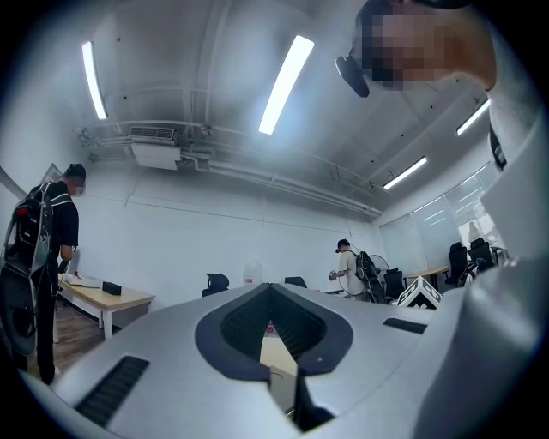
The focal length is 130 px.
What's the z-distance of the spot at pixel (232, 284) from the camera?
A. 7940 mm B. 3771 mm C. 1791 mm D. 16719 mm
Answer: C
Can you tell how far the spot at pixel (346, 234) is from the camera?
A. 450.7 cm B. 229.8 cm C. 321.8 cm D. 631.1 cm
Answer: C
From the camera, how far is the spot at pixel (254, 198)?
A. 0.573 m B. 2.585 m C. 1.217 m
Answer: B
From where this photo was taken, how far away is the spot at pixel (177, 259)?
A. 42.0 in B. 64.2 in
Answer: B
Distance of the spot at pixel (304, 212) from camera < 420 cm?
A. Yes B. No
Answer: A
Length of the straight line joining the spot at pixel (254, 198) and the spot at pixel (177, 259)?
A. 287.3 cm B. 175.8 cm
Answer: B
